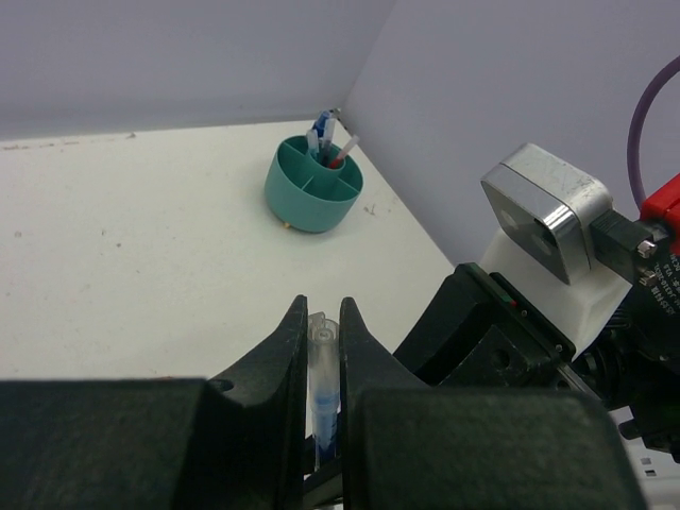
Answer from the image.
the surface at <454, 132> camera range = 0.79 metres
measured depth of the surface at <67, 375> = 0.43 metres
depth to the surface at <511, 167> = 0.15 metres
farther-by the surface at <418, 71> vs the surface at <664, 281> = 0.64 metres
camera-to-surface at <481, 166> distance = 0.77 metres
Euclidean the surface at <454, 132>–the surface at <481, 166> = 0.09 metres
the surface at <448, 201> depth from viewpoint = 0.84 metres
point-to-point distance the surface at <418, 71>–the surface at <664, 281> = 0.74 metres
